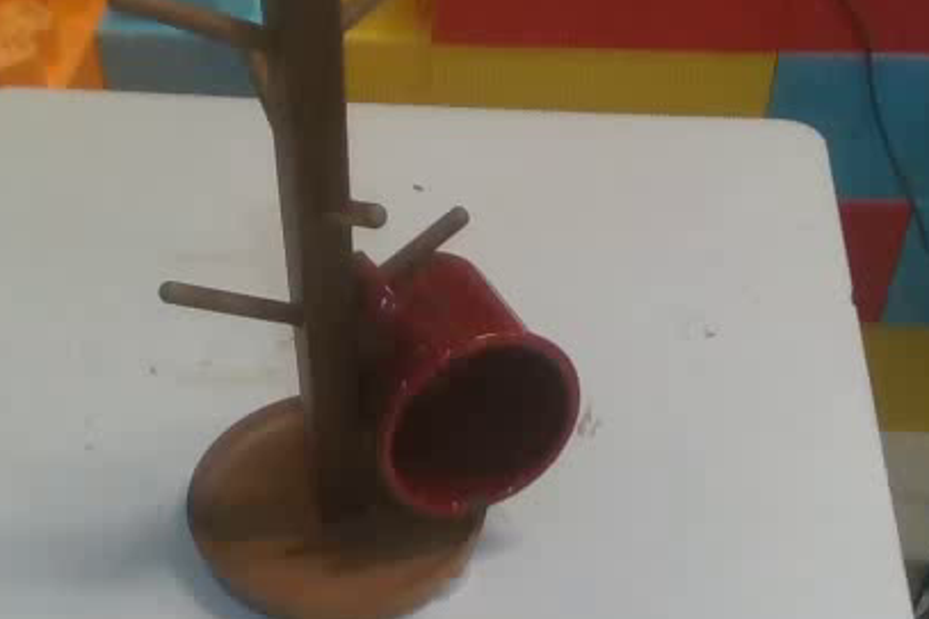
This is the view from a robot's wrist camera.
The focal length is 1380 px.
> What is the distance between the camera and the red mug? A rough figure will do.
66 centimetres
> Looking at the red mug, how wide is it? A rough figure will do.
9 centimetres
